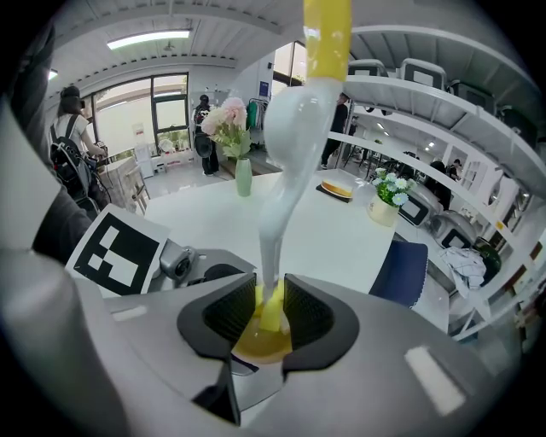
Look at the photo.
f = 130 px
<question>What depth would a depth sensor at the camera report for the surface at (185,142) (mm)? Digits only.</question>
<answer>2725</answer>
<question>So how far away from us is the surface at (216,132) in this picture (mm)? Digits only.</question>
<answer>273</answer>
<question>Please report how much more distance separates the camera from the surface at (385,245) than from the surface at (222,121). Use mm. Digits only.</question>
<answer>44</answer>
<question>In this picture, how far from the camera is the surface at (191,124) (mm)? Digits only.</question>
<answer>2455</answer>
<question>The surface at (195,237) or the surface at (338,276), which one's closer?</question>
<answer>surface at (338,276)</answer>
<question>how far between the surface at (338,276) and the surface at (195,237)
Use mm. Digits only.</question>
<answer>327</answer>
